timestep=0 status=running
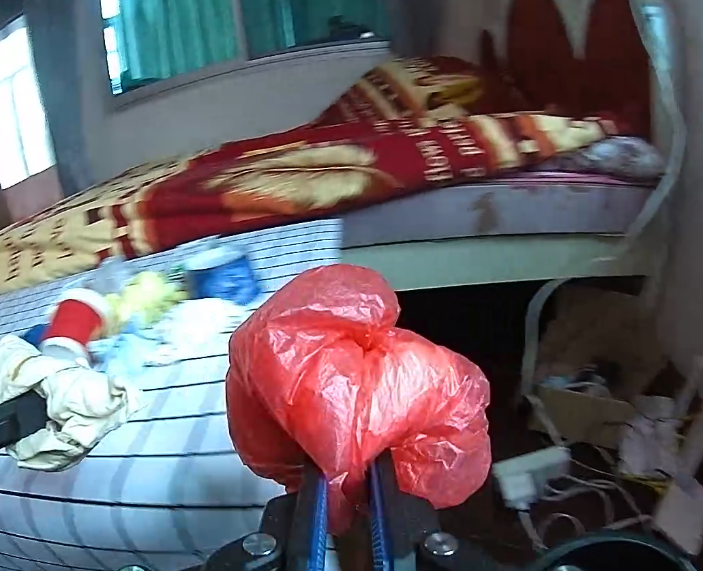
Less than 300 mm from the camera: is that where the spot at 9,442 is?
Yes
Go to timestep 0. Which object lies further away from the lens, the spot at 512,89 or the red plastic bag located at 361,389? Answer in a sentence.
The spot at 512,89 is the more distant one.
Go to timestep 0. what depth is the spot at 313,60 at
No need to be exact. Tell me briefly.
Around 1921 mm.
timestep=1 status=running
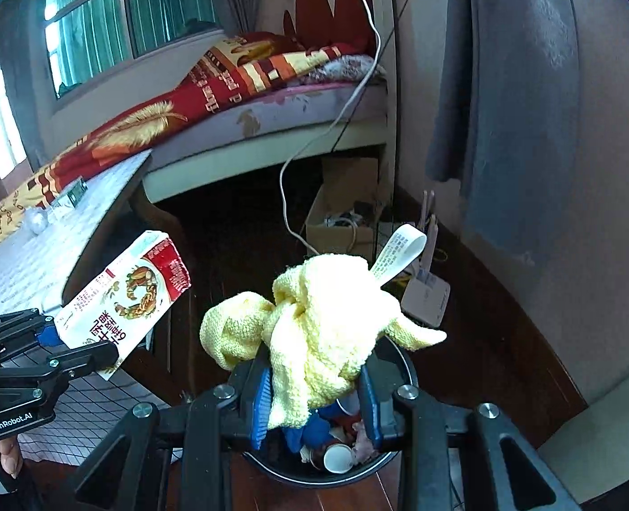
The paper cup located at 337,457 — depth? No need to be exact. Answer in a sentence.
It's about 343 mm away.
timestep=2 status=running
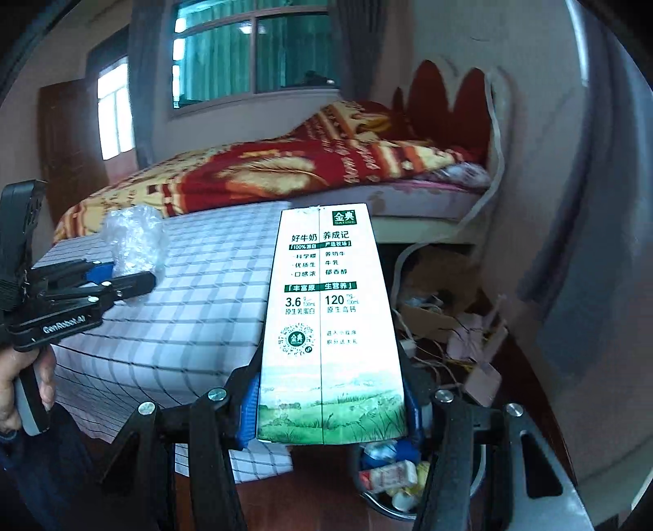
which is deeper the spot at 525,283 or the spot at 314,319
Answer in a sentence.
My answer is the spot at 525,283.
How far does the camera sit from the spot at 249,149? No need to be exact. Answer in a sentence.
The camera is 1028 mm from the spot at 249,149.
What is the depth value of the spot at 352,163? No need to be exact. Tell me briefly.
676 mm, roughly.
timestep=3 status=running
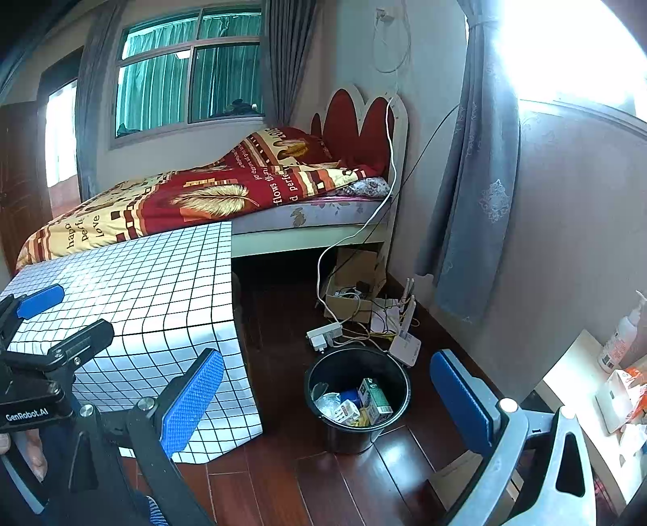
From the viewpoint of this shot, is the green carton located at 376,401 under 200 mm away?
No
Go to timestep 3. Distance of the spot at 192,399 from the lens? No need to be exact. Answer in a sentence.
It's 80 mm away.
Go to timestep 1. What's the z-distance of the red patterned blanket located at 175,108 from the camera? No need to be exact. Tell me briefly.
Around 584 mm.
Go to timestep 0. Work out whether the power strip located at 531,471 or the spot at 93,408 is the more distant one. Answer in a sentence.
The power strip located at 531,471 is further away.
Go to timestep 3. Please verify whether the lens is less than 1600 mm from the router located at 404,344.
Yes
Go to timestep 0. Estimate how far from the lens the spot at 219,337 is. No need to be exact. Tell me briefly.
Estimated at 364 mm.
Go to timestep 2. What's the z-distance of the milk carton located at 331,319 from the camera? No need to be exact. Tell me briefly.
Looks like 99 mm.
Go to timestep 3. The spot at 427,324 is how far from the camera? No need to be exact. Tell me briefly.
Around 990 mm.
